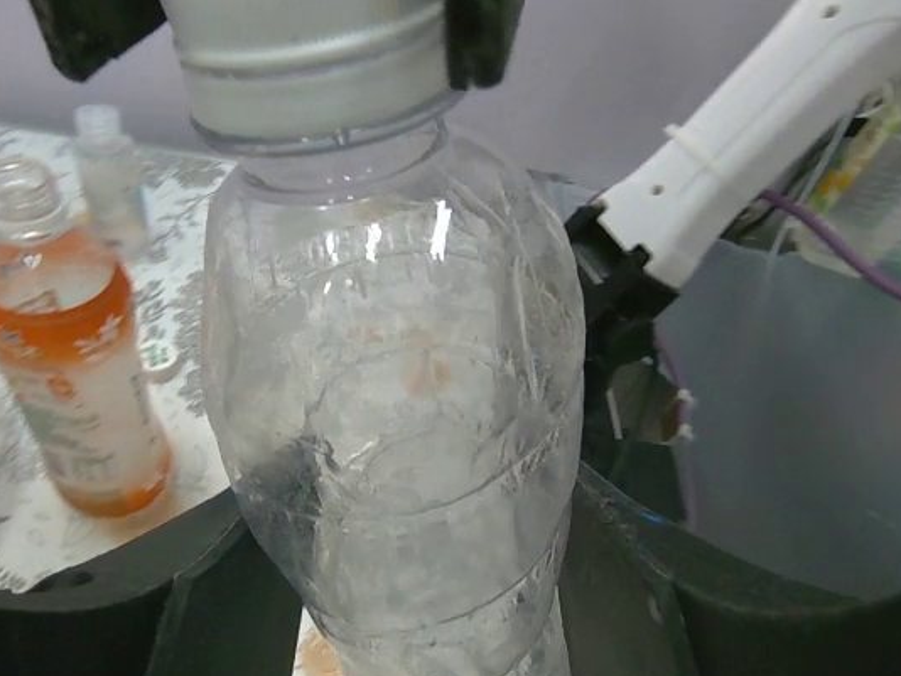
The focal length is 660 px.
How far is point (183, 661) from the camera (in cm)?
7.3
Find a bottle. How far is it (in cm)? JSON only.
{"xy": [400, 459], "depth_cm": 7.7}
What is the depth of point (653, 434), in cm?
52.0
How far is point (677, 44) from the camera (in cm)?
60.9
